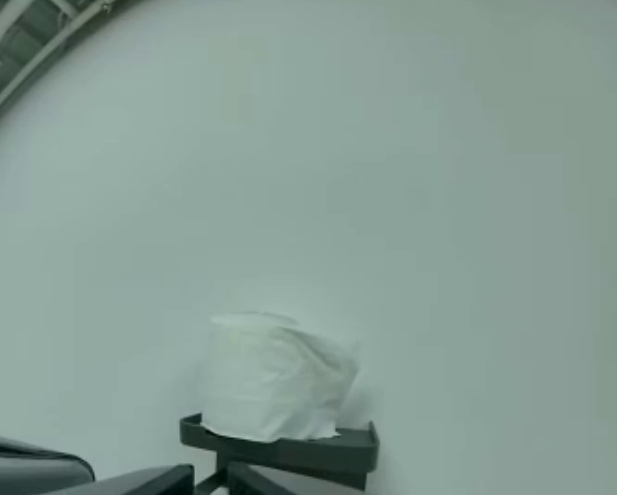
Query: What's the camera depth reading for the roll located at (277, 377)? A rough figure will do.
Result: 19 centimeters
Query: How far does the camera sit from the surface at (184, 162)? A rough figure will do.
Result: 42 centimeters
Query: Looking at this photo, what's the depth of the surface at (280, 208)? A rough figure will do.
Result: 36 centimeters
Query: Tell me the distance between the roll located at (277, 377) and the surface at (280, 208). A rough figure will do.
Result: 22 centimeters
Query: Depth check: is the surface at (310, 190) in front of the surface at (443, 436) from the camera's point of view? True or false?
Result: false
